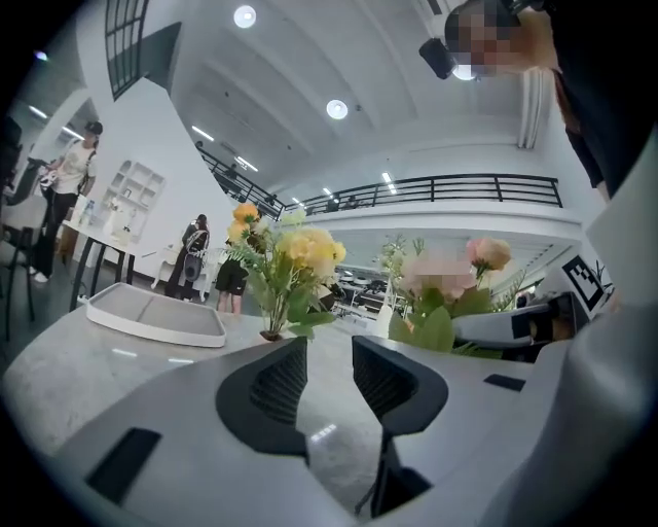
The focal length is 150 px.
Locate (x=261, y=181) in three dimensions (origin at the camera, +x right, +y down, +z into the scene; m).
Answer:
(-2.895, -3.412, 5.876)

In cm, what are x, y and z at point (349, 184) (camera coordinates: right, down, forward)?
(62.7, -248.7, 468.9)

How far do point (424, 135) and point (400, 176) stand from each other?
4.240 ft

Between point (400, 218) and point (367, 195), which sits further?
point (367, 195)

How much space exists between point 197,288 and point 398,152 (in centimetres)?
564.2

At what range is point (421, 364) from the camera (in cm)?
6.1

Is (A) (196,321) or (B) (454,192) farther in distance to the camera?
(B) (454,192)

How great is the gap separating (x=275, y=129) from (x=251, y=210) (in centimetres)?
572.9

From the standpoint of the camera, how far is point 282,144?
442.9 cm

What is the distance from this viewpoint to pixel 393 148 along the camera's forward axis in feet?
11.56

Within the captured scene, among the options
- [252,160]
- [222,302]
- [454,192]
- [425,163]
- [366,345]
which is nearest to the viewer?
[366,345]

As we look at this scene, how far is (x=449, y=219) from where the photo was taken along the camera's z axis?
2148 millimetres

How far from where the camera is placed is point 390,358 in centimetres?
7.0

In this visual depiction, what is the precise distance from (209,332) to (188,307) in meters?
0.14

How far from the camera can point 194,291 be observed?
7.480ft

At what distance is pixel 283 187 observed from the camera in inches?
232.24

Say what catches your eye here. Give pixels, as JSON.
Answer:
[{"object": "tray", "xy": [154, 316]}]

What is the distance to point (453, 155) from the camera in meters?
2.79
